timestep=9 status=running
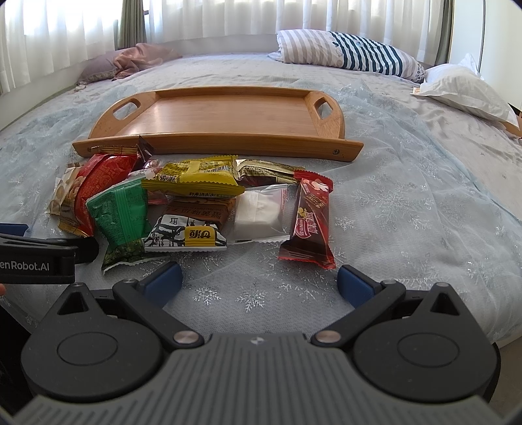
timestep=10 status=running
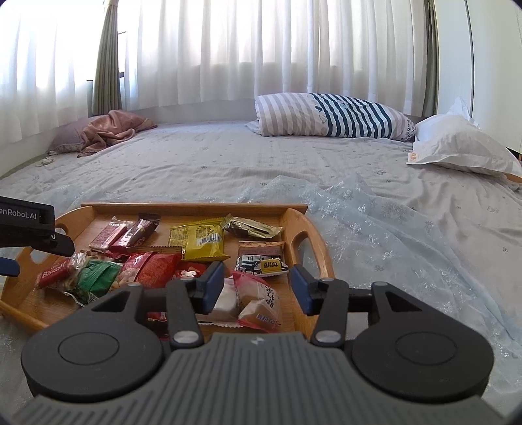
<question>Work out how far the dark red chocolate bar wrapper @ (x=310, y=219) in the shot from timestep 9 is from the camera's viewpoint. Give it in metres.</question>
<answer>0.168 meters</answer>
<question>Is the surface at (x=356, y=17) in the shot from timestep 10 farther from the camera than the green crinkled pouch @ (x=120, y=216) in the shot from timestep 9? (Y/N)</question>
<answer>Y</answer>
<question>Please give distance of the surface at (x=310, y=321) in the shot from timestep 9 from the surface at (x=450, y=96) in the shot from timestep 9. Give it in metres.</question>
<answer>1.029 meters</answer>
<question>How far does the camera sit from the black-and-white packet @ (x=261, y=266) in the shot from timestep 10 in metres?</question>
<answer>0.234 meters</answer>
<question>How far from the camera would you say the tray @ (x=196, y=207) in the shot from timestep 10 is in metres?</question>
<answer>0.348 meters</answer>
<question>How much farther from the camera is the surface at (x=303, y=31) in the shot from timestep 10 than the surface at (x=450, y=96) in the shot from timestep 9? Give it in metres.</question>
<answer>0.598 meters</answer>
